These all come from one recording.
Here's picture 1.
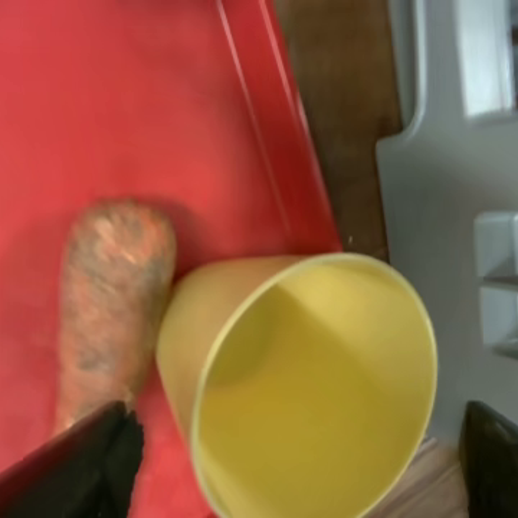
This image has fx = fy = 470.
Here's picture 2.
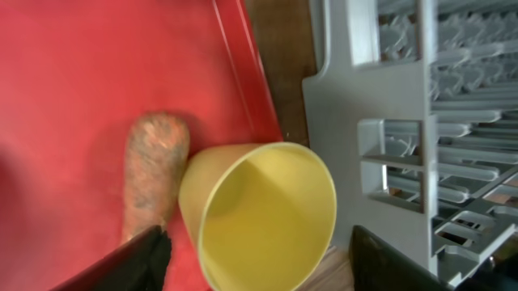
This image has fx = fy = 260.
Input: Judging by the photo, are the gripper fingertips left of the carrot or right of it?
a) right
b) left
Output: a
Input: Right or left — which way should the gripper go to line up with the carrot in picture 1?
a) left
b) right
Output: a
